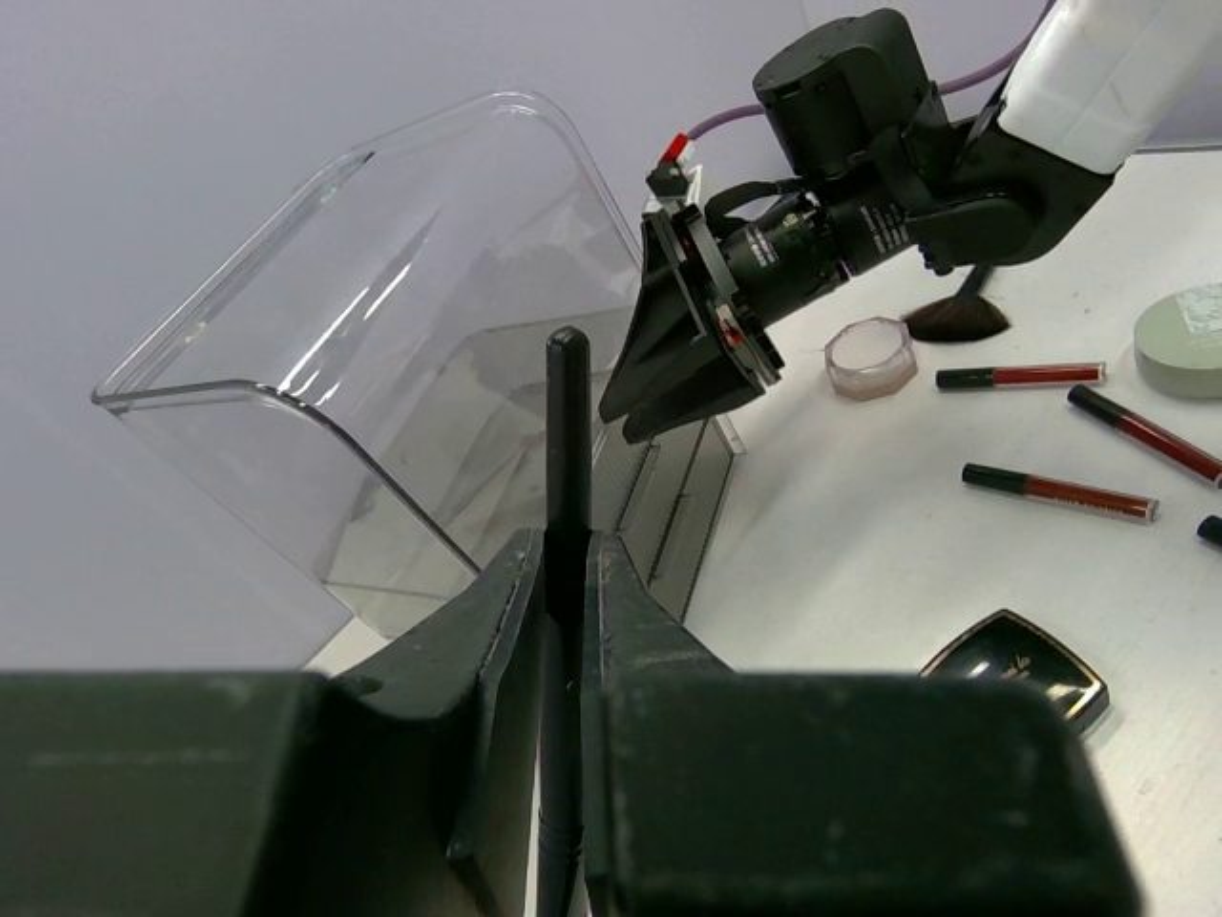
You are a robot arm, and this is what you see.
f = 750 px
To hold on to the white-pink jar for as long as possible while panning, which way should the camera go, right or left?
right
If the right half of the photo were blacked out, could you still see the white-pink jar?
no
